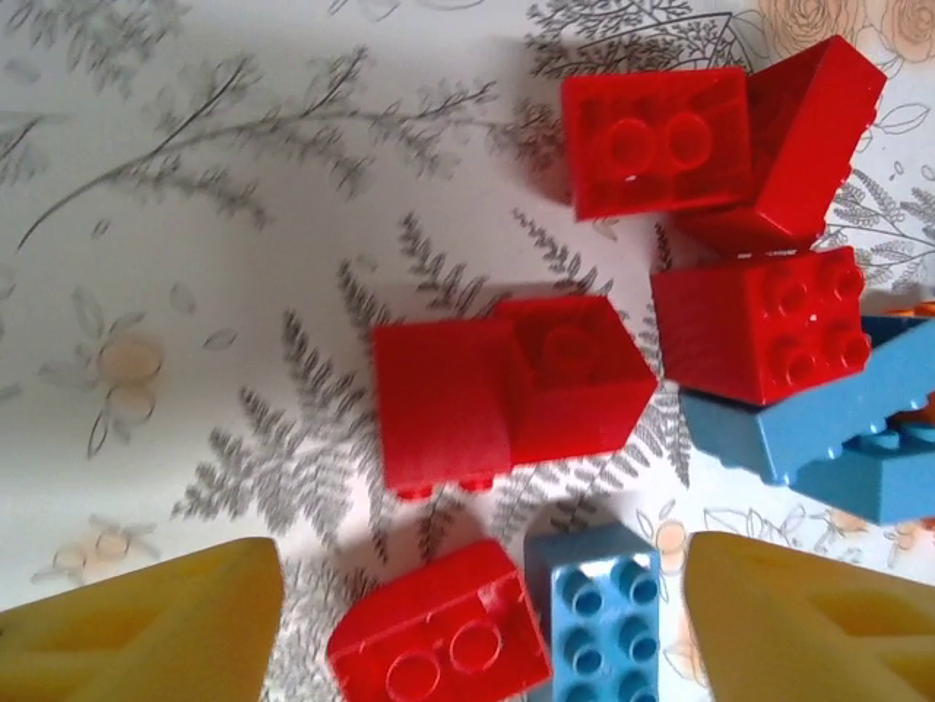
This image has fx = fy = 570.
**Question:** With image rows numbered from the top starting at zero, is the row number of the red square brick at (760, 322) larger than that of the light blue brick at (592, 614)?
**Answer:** no

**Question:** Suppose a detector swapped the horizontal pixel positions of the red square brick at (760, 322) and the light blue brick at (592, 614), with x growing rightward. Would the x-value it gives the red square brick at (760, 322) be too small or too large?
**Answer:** too small

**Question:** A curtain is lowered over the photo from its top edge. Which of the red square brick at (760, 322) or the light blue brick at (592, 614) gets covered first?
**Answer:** the red square brick

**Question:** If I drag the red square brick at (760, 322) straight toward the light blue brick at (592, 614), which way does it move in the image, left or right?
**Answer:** left

